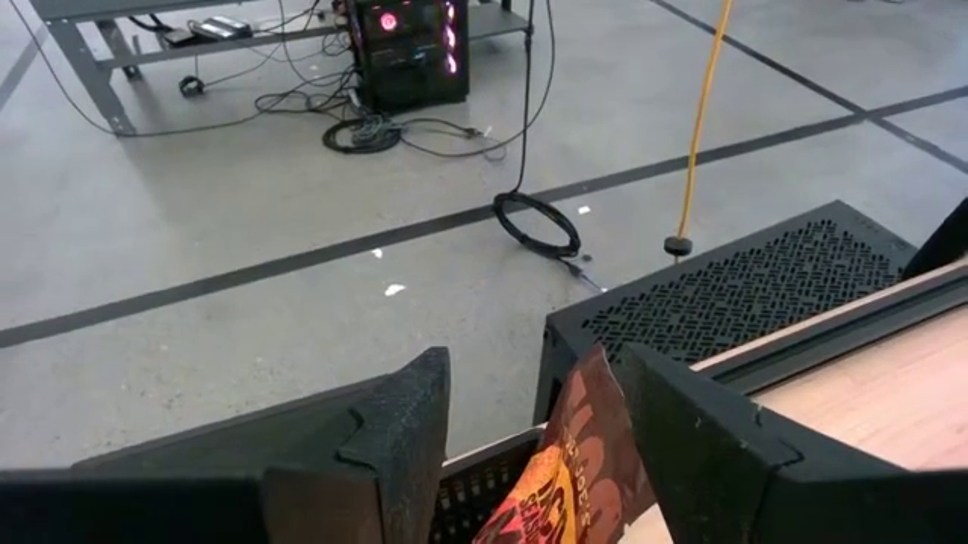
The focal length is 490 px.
tool-frame planar TCP move to the orange-and-dark packet (meters):
right: 0.02 and down: 0.06
the orange-and-dark packet forward distance from tips along the gripper's pointing direction (meters):
0.02
